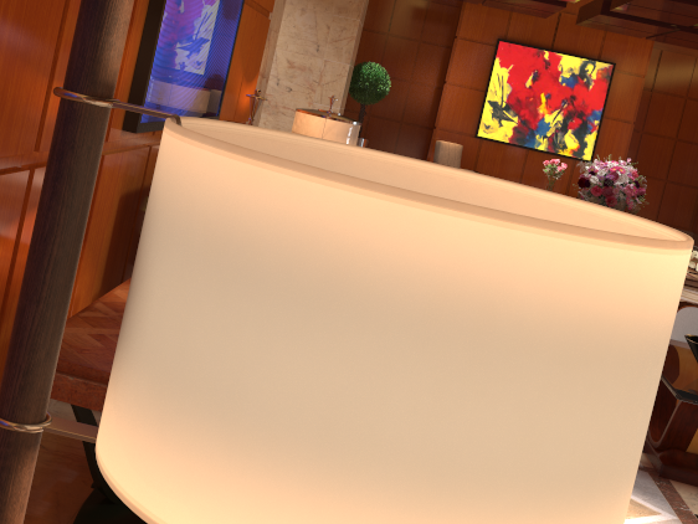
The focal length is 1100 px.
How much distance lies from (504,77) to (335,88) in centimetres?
534

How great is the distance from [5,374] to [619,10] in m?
15.2

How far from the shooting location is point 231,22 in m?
5.79

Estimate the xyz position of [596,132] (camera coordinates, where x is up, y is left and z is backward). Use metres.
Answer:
(2.21, -4.17, -19.00)

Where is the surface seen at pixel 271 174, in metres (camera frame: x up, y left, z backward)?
(0.04, 0.04, -0.51)

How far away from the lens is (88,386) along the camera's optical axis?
114 inches

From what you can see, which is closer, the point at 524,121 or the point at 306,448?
the point at 306,448

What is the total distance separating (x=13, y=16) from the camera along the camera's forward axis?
2.70 meters

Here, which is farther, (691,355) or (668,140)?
(668,140)

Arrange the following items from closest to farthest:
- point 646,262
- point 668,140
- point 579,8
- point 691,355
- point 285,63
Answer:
point 646,262, point 691,355, point 285,63, point 579,8, point 668,140

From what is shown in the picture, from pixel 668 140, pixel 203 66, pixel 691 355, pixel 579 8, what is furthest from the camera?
pixel 668 140

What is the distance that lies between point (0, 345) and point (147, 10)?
4.82 feet

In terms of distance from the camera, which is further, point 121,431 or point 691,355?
point 691,355

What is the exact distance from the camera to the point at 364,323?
1.64 feet

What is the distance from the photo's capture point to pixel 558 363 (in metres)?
0.52

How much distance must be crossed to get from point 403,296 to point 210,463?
4.9 inches

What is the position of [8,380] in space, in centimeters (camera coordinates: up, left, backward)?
(-7, 20, -64)

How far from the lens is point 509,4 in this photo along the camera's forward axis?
16960mm

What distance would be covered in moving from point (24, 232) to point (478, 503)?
294 centimetres

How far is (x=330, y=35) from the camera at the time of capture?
47.1 ft

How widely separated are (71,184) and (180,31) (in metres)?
4.07

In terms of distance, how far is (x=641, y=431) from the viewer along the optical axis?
587 millimetres

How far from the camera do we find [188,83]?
196 inches
